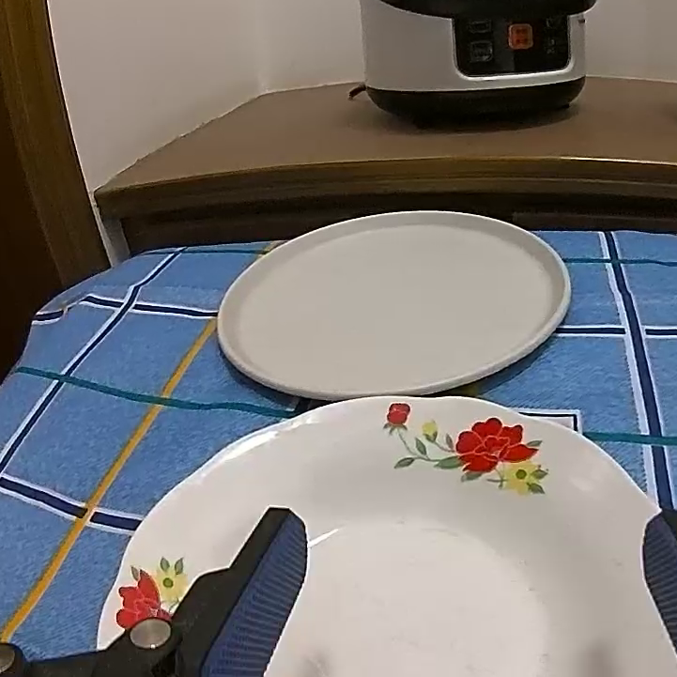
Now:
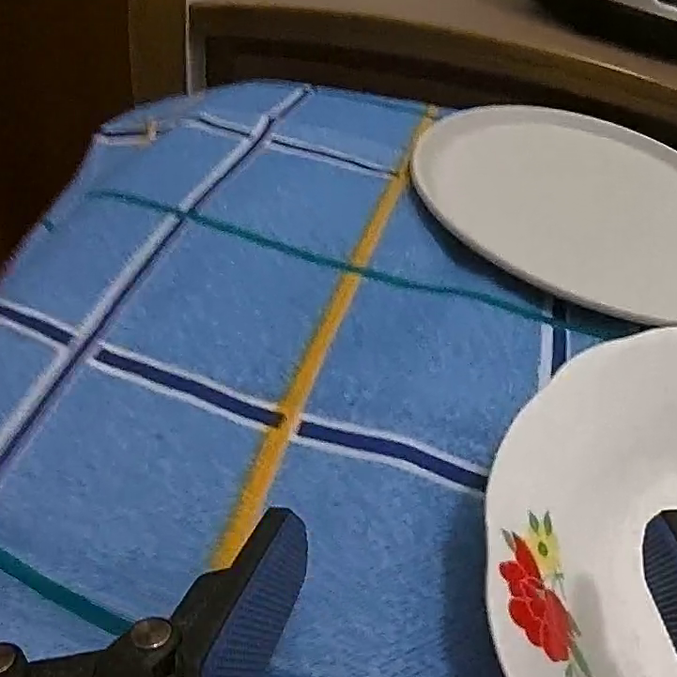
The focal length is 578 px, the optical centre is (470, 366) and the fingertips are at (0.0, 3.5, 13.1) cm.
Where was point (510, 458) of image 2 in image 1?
[154, 521]
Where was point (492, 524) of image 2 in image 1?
[125, 564]
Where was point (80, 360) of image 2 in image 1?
out of view
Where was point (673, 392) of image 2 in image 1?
[335, 457]
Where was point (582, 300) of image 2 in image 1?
[320, 394]
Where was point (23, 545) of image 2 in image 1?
out of view
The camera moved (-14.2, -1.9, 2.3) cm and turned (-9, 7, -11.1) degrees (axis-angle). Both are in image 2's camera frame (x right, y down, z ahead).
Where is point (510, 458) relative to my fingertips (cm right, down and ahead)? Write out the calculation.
Same point in image 1: (154, 521)
Lens distortion: too large to triangulate
Depth ≈ 13.6 cm
Right of the camera = (x - centre x) · depth / focal length = (510 - 470) · 13.6 / 578 = 0.9 cm
Down from the camera = (y - centre y) · depth / focal length = (458 - 366) · 13.6 / 578 = 2.2 cm
Offset = (right, down, depth) - fingertips = (0.9, 2.2, 13.6) - (0.0, 3.5, 13.1) = (0.9, -1.3, 0.5) cm
Would closing now pinch that exact spot? maybe
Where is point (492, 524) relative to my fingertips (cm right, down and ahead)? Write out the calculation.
Same point in image 1: (125, 564)
Lens distortion: too large to triangulate
Depth ≈ 12.2 cm
Right of the camera = (x - centre x) · depth / focal length = (492 - 470) · 12.2 / 578 = 0.5 cm
Down from the camera = (y - centre y) · depth / focal length = (524 - 366) · 12.2 / 578 = 3.3 cm
Offset = (right, down, depth) - fingertips = (0.5, 3.3, 12.2) - (0.0, 3.5, 13.1) = (0.5, -0.2, -0.9) cm
Would closing now pinch that exact spot? yes
